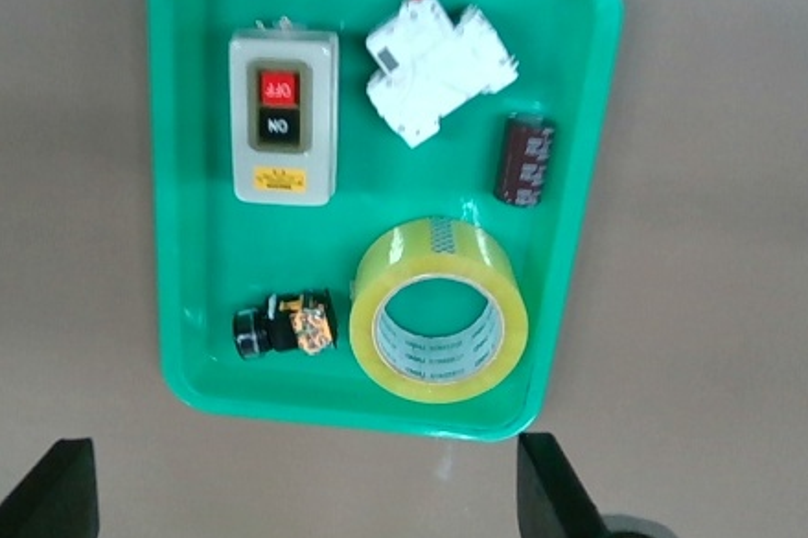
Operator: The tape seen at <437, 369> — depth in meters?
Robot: 0.47
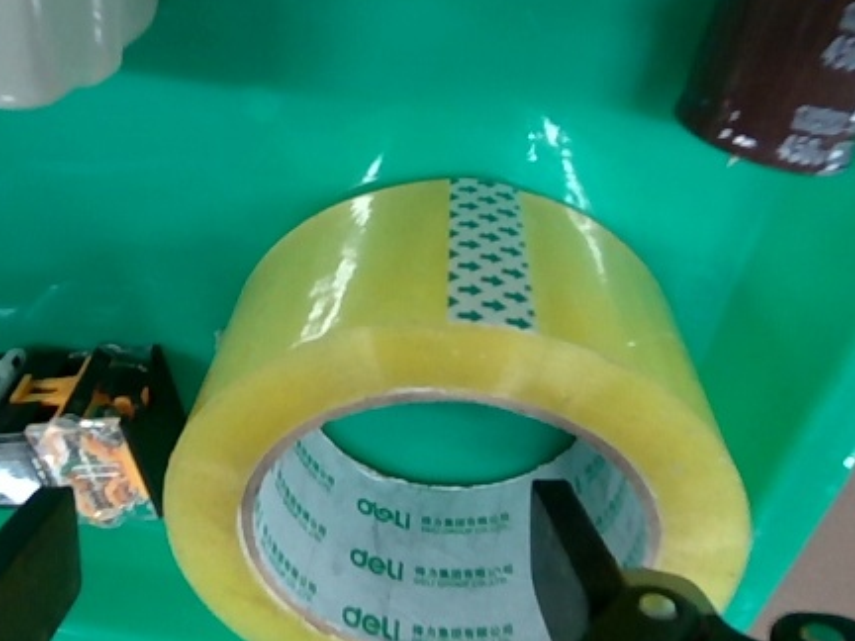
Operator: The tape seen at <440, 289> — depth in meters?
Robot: 0.13
